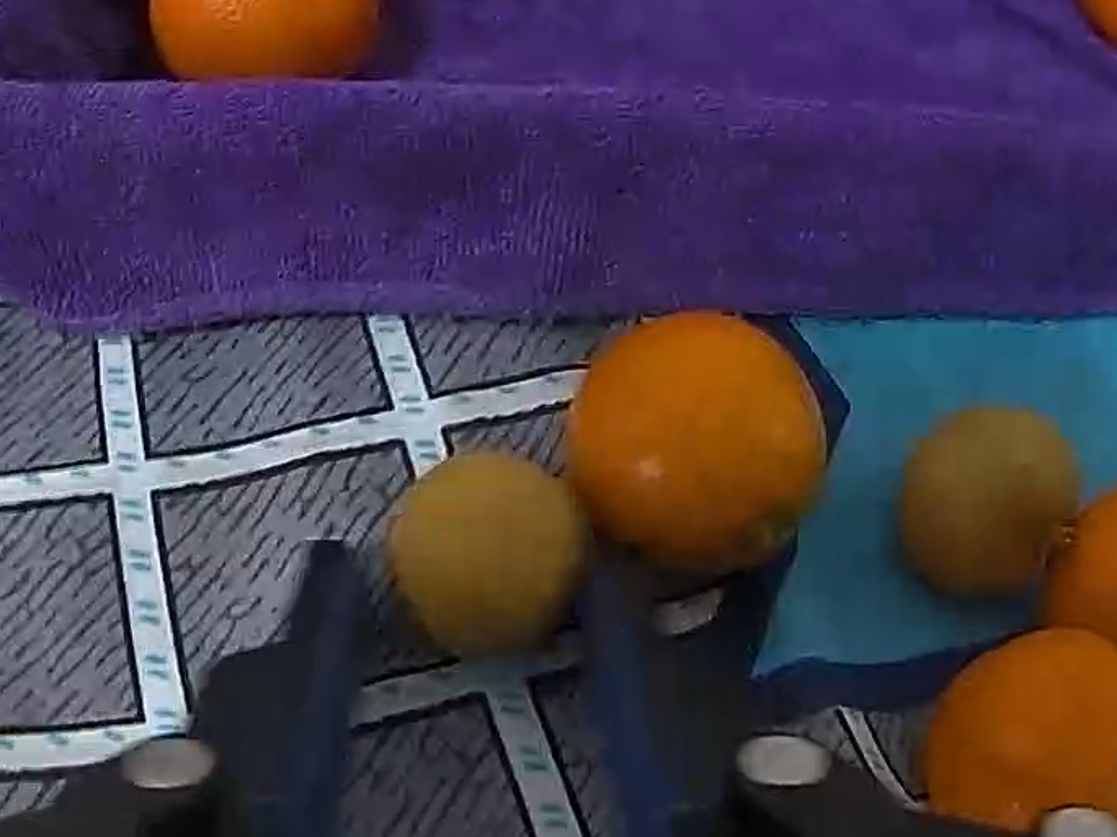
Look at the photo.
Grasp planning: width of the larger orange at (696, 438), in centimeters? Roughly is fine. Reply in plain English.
For the larger orange at (696, 438), the width is 3cm.
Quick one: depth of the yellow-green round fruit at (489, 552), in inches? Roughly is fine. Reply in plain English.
The distance from the camera to the yellow-green round fruit at (489, 552) is 4in.
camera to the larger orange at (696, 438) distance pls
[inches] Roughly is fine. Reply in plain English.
From where the picture was taken, the larger orange at (696, 438) is about 5in away.
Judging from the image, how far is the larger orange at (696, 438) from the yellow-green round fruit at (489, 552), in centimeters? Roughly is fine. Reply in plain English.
The 3D distance between the larger orange at (696, 438) and the yellow-green round fruit at (489, 552) comes to 3cm.
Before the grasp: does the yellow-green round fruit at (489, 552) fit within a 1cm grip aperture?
No
